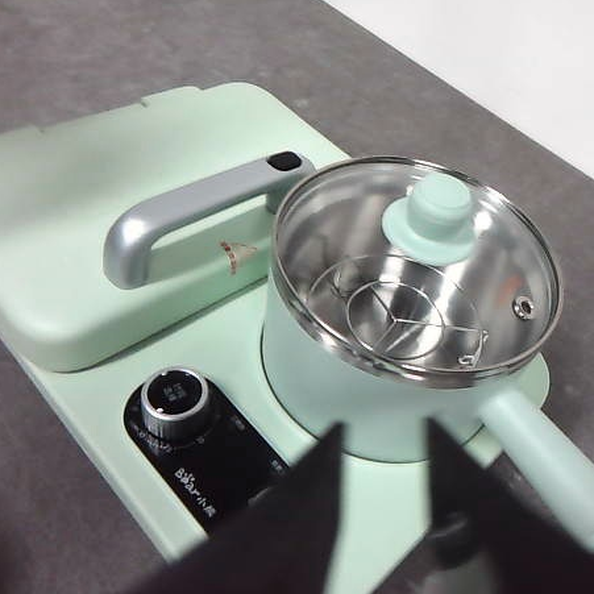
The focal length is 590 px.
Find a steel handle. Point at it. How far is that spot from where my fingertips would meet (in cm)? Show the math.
Where the fingertips would meet: at (387, 439), depth: about 12.3 cm
Steel handle: at (183, 206), depth: about 32.4 cm
Forward = object depth - fingertip depth = 32.4 - 12.3 = 20.1 cm
Right of the fingertips: about -11.0 cm
Down from the fingertips: about -7.9 cm
Distance = sqrt(forward^2 + right^2 + down^2) = sqrt(20.1^2 + (-11.0)^2 + (-7.9)^2) = 24.2 cm
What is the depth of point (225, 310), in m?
0.371
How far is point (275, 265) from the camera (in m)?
0.287
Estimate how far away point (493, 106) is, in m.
0.722
